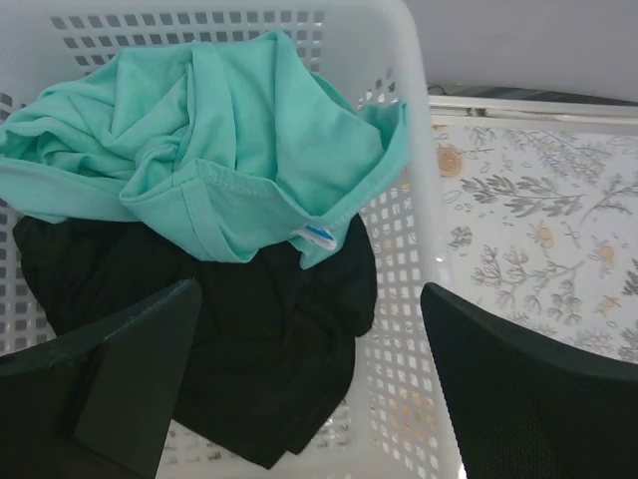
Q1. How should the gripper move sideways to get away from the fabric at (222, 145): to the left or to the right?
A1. right

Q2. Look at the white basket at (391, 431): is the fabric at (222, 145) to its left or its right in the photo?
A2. left

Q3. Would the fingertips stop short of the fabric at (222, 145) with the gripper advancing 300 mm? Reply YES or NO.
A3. NO

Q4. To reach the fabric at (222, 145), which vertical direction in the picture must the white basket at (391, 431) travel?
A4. up

